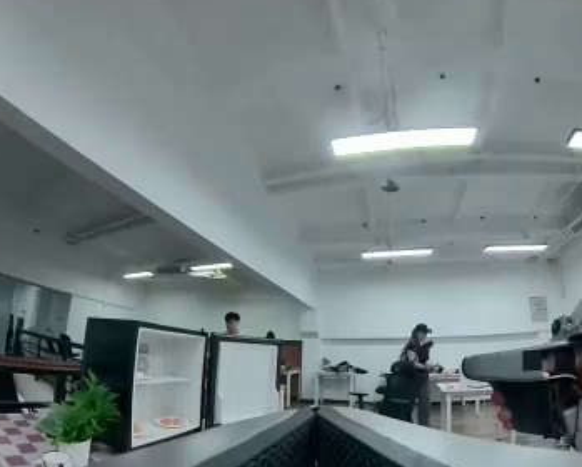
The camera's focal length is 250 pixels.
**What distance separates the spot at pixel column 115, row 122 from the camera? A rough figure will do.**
155 cm

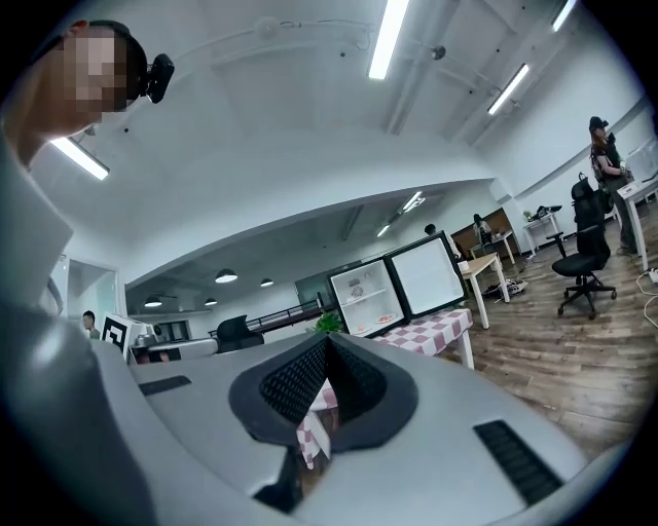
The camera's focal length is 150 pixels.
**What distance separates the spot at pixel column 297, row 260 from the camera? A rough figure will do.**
540 cm

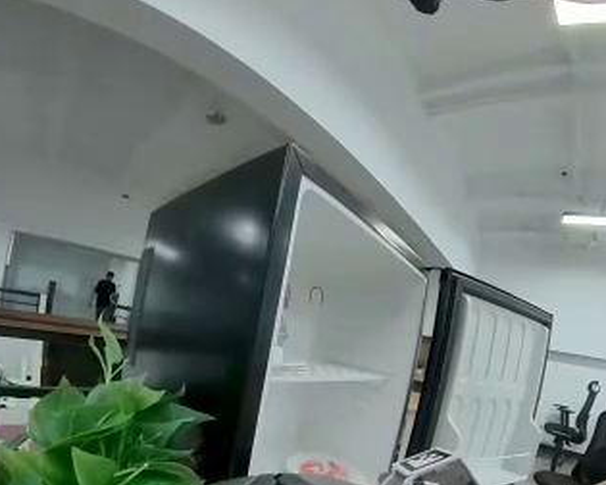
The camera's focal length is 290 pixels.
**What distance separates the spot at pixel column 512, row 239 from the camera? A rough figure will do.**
412 cm

